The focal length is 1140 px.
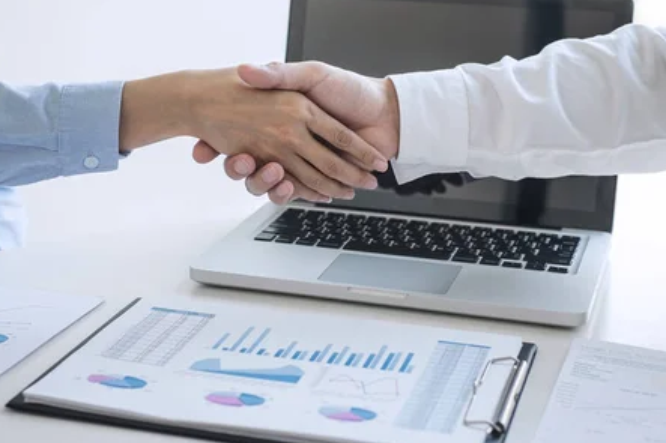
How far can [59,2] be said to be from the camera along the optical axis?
2.15 meters

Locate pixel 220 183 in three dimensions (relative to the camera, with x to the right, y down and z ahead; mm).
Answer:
(-263, -88, 2658)

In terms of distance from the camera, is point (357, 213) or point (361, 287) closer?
point (361, 287)

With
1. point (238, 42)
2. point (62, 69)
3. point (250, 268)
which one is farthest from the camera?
point (238, 42)

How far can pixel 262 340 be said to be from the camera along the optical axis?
1022 millimetres

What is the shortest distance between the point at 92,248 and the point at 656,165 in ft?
2.09

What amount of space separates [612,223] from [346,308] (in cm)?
37

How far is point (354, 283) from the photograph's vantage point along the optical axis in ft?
3.79

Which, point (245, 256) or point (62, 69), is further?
point (62, 69)

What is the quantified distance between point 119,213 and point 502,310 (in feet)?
4.70

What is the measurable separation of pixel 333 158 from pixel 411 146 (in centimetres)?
10

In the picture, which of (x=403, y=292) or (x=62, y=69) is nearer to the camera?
(x=403, y=292)

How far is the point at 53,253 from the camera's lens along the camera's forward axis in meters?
1.29

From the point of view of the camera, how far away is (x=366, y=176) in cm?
133

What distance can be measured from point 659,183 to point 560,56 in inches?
75.8

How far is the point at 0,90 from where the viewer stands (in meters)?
1.28

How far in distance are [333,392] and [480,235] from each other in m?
0.46

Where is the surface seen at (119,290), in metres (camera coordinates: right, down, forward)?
(-0.22, 0.07, 1.18)

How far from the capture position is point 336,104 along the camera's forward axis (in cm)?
132

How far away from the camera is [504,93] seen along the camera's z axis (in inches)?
48.5

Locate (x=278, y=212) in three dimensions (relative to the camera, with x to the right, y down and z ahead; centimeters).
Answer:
(-7, -1, 140)

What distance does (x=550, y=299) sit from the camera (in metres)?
1.11

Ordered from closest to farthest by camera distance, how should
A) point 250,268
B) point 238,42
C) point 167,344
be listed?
point 167,344 < point 250,268 < point 238,42
